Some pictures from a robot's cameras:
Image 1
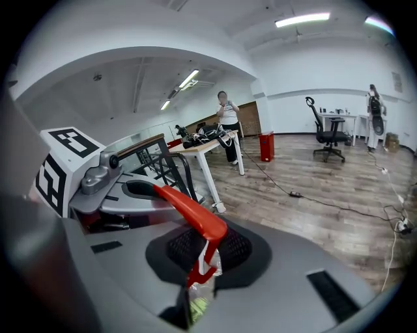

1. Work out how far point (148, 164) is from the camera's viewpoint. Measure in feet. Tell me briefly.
Roughly 3.1 ft.
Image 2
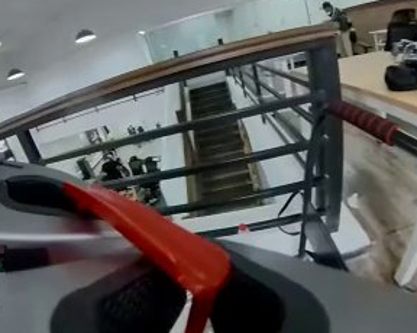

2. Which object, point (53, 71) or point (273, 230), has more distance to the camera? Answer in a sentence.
Point (53, 71) is more distant.
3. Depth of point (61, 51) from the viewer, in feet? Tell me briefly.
Somewhere near 17.6 ft.
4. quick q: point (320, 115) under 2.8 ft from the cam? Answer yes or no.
Yes.
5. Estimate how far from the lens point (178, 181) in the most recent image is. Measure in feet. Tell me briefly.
13.0 ft.
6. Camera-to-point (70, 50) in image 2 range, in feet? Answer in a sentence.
Its depth is about 17.7 ft.
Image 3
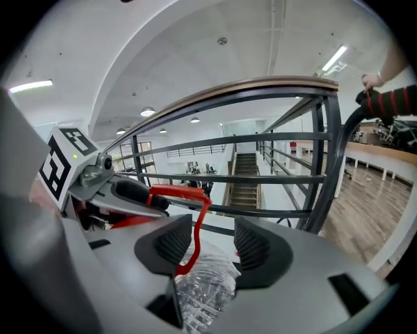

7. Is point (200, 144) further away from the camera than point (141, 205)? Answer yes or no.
Yes.
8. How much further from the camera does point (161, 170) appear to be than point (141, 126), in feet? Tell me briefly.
Around 25.3 ft deeper.
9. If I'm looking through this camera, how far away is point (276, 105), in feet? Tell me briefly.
14.5 ft or so.
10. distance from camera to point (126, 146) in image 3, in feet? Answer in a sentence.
I'd say 19.6 ft.
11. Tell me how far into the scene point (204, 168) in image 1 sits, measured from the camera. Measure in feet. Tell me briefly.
Close to 3.4 ft.
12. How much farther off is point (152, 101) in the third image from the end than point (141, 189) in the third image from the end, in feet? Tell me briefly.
Something like 14.5 ft.
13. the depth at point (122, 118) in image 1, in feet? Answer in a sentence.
The camera is 14.2 ft from point (122, 118) in image 1.
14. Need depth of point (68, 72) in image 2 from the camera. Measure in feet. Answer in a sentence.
The camera is 19.0 ft from point (68, 72) in image 2.
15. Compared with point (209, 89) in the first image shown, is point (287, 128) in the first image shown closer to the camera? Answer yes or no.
Yes.
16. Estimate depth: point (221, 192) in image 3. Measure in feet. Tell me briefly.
12.1 ft from the camera.
